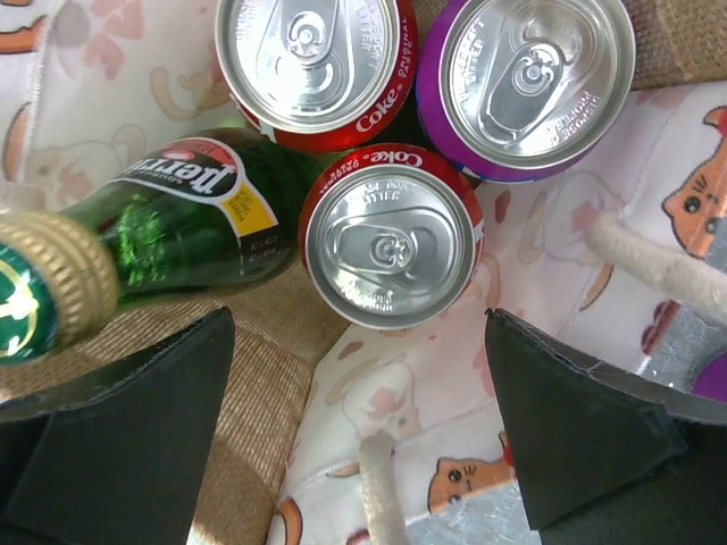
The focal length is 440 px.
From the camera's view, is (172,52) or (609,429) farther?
(172,52)

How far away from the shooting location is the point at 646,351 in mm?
109

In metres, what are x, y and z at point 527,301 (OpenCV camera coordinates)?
(0.055, 0.009, 0.149)

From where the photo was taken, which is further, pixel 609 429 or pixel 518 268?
pixel 518 268

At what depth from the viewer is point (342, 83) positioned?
0.124 meters

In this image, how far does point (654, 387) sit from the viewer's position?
8.6 centimetres

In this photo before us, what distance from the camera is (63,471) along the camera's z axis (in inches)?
2.54

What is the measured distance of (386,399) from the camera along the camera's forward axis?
0.161 m

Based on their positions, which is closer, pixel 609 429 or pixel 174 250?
pixel 609 429

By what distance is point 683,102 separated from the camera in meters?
0.112

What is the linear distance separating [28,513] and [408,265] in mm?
104

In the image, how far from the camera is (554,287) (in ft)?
0.458

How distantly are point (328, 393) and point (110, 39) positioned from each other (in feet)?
0.504

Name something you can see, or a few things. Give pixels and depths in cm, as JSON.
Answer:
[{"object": "leaning green Perrier bottle", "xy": [170, 221], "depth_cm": 11.9}, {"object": "red Coke can", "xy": [392, 235], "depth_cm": 13.5}, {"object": "purple can", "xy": [525, 80], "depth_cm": 12.1}]

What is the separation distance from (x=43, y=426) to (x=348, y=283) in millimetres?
91

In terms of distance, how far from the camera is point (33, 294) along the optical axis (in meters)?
0.088

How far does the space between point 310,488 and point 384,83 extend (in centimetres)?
13.0

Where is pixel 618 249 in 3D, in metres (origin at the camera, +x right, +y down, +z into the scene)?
(0.068, -0.007, 0.117)
